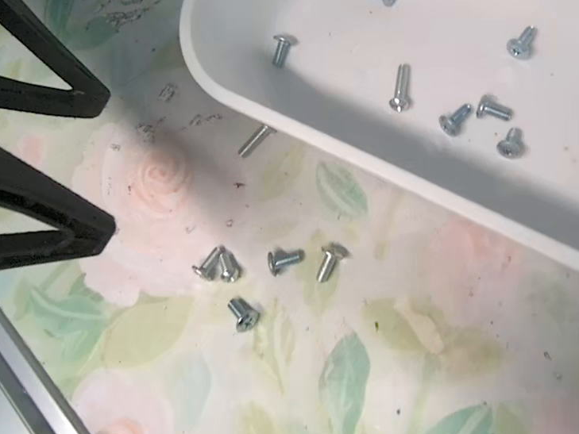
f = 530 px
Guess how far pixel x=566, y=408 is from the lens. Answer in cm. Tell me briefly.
From the viewpoint of this photo, pixel x=566, y=408 is 22.3 cm away.
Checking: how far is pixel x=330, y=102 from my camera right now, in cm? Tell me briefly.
Relative to the camera, pixel x=330, y=102 sits at a depth of 28.6 cm.
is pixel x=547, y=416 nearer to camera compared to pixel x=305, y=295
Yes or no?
yes
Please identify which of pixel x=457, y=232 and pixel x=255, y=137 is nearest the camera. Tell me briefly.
Between pixel x=457, y=232 and pixel x=255, y=137, the lens is nearest to pixel x=457, y=232.
